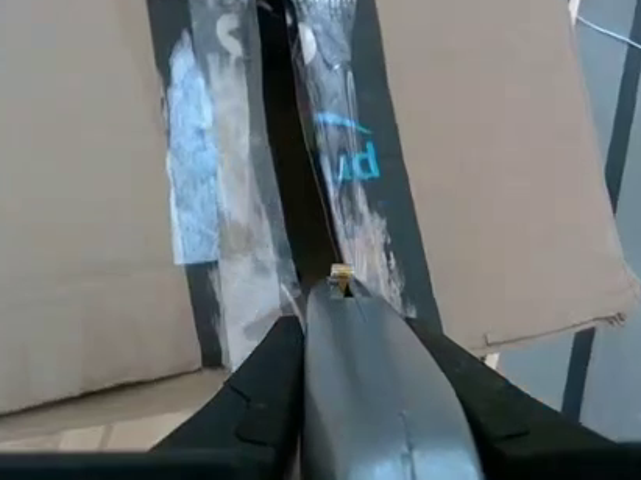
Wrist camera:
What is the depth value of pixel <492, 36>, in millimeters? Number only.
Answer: 213
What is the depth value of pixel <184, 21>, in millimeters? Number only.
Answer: 159
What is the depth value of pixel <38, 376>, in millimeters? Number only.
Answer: 133
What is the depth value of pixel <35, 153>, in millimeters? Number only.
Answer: 139
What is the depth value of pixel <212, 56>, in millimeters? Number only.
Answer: 161
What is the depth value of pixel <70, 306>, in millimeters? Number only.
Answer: 138
